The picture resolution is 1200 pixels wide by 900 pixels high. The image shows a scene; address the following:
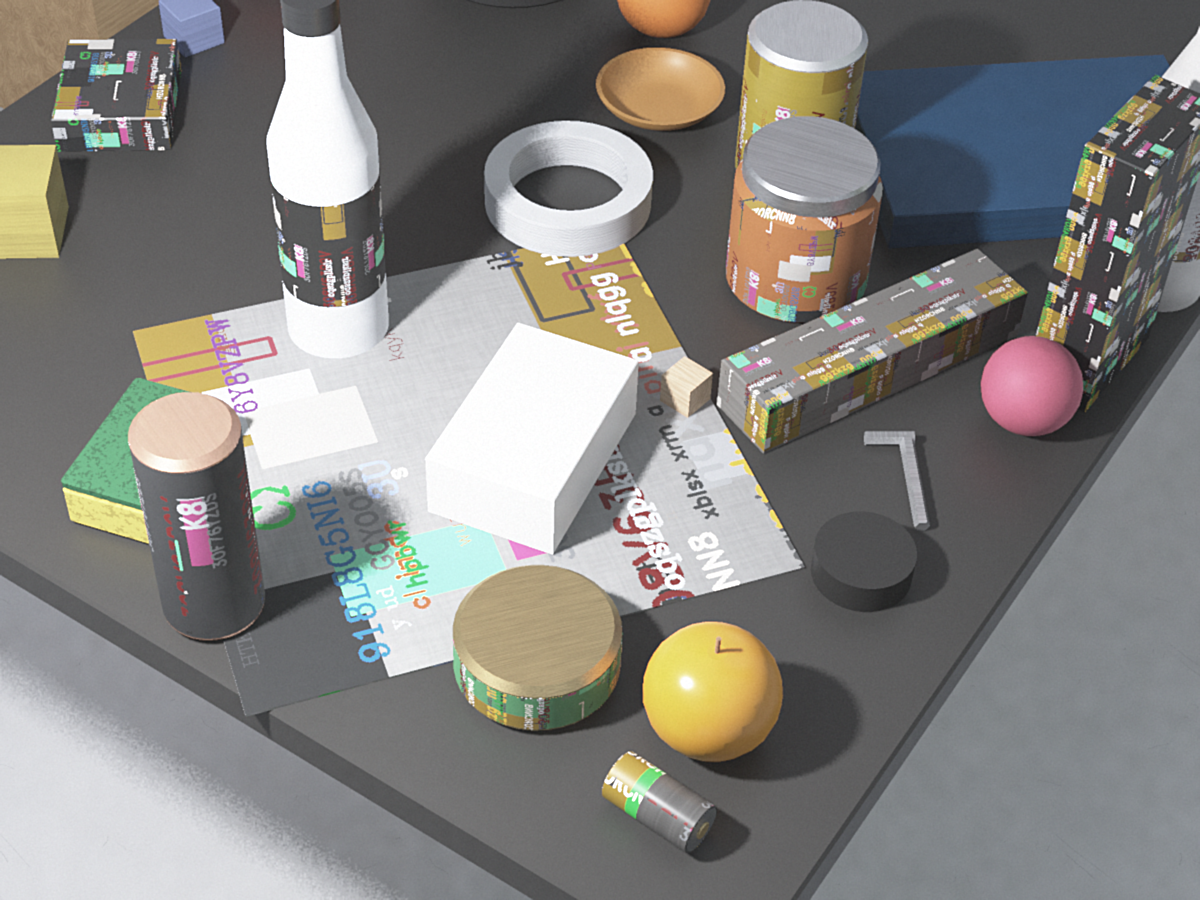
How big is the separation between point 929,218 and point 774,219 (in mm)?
140

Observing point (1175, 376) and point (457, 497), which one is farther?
point (1175, 376)

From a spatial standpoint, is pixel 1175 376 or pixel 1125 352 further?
pixel 1175 376

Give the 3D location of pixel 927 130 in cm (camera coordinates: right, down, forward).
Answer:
(21.3, -20.8, 130.7)

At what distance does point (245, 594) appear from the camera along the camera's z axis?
3.339ft

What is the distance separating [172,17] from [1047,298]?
24.77 inches

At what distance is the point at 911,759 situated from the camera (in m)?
1.819

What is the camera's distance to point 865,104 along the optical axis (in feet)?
4.345

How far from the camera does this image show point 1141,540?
2.010 meters

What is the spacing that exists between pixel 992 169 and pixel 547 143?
0.936ft

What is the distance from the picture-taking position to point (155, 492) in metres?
0.952

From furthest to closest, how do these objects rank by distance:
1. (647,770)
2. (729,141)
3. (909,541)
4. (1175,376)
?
(1175,376), (729,141), (909,541), (647,770)

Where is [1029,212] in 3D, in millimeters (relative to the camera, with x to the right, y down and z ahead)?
(269, -149, 1258)

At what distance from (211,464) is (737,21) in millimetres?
647

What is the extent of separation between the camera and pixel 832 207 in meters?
1.149

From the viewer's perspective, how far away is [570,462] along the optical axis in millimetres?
1067

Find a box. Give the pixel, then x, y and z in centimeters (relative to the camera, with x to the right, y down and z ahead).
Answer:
[988, 143], at (25.1, -19.8, 129.9)

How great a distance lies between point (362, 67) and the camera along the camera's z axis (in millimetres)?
1382
